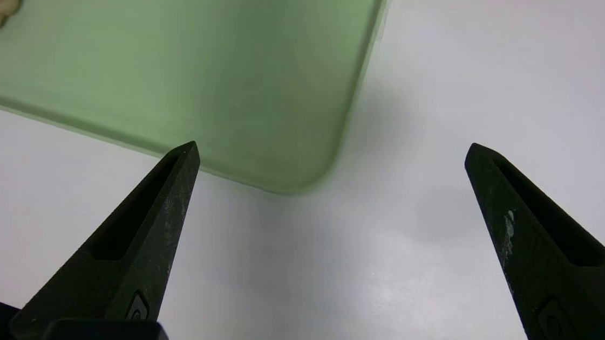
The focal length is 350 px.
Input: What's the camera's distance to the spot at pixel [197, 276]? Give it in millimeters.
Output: 242
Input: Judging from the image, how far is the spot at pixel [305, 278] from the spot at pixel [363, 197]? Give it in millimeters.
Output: 67
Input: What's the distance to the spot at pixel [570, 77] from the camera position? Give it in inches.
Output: 8
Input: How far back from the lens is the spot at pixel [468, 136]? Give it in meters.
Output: 0.22
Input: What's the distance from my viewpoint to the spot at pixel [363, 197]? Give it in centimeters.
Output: 23
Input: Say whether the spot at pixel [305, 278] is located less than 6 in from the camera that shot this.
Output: no
